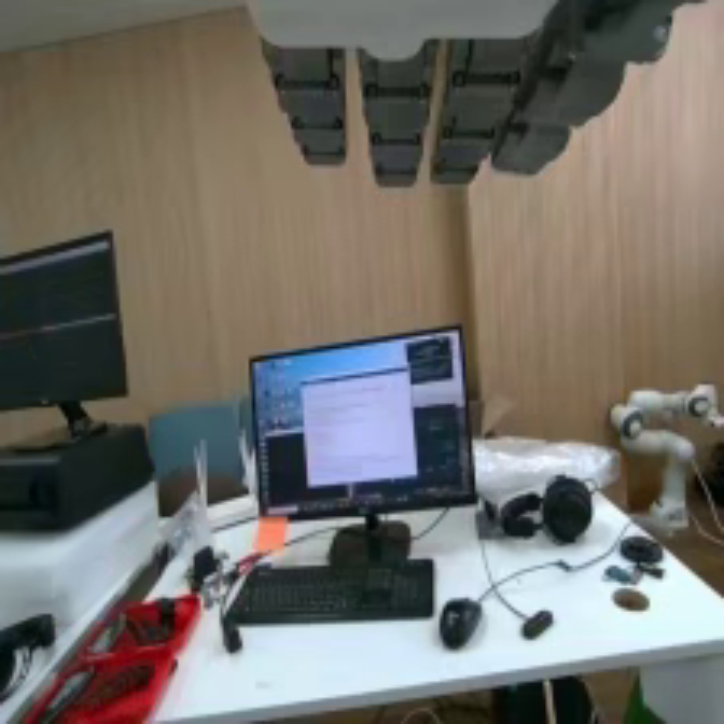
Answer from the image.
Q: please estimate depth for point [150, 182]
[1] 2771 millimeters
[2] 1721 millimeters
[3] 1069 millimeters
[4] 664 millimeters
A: [1]
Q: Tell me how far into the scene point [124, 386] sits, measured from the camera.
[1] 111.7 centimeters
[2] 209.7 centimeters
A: [1]
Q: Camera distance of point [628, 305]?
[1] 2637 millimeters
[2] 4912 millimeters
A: [1]
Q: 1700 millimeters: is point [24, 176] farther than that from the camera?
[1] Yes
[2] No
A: [1]
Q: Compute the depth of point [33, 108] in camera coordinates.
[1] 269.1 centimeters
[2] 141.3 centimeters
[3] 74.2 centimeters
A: [1]
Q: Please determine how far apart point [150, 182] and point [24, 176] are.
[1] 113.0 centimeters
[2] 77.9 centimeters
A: [2]
